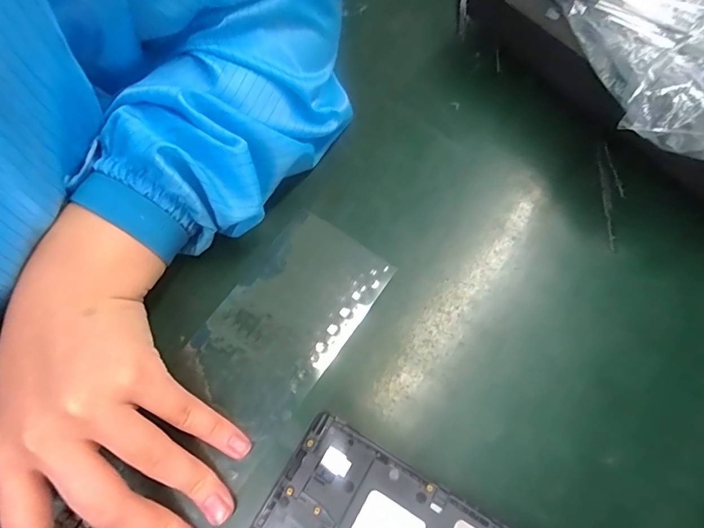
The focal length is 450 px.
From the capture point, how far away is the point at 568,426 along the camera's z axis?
23.3 cm

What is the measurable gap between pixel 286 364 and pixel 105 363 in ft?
0.283

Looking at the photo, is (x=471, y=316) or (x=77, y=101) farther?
(x=471, y=316)

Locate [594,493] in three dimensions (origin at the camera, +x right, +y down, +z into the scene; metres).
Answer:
(0.121, 0.114, 0.223)

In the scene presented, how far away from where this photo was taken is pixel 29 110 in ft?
0.576

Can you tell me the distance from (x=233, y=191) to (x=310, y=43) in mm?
104

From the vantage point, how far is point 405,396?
0.778ft

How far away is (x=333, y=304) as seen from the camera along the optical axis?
253 mm

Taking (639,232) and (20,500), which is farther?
(639,232)

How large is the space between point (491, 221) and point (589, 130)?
0.299 ft

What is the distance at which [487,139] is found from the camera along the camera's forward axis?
302mm

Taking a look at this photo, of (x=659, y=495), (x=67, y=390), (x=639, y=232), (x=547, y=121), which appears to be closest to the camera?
(x=67, y=390)

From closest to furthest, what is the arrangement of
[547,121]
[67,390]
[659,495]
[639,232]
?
1. [67,390]
2. [659,495]
3. [639,232]
4. [547,121]

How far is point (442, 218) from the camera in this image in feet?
0.911

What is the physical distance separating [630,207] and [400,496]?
22.0cm

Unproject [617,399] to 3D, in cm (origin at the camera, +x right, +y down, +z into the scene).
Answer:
(14.2, 7.3, 23.9)

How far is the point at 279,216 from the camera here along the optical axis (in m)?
0.272

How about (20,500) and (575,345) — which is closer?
(20,500)

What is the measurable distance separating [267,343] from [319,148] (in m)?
0.123

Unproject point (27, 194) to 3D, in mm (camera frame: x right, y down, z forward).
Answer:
(-142, -30, 196)

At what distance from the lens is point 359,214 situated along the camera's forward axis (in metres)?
0.273

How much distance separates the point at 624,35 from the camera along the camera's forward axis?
0.822ft

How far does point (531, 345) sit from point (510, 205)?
87mm
